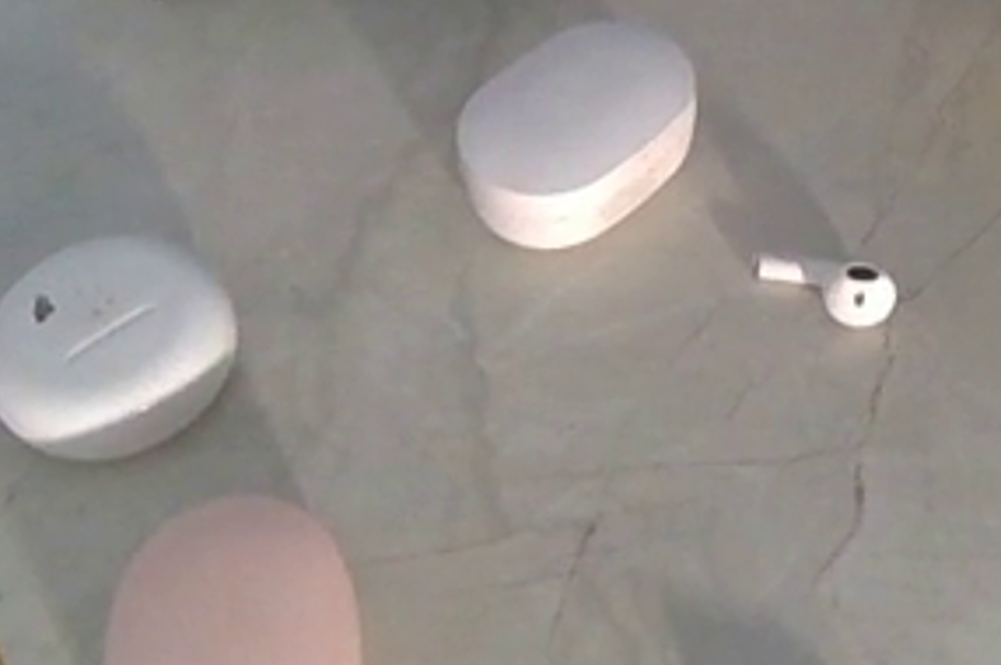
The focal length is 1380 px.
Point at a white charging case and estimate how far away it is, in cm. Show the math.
Location: (572, 138)
Opposite edges: (475, 203), (687, 61)
Span in the image = √((687 − 475)² + (203 − 61)²) = 255 px
True span ≈ 5.9 cm
Distance from the camera = focal length × true span / span in the image = 1380 × 5.9 / 255 = 31.9 cm
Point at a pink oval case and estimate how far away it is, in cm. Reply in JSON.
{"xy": [232, 645], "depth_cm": 22.8}
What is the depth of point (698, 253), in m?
0.314
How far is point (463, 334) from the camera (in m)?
0.299
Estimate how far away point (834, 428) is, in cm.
28.6
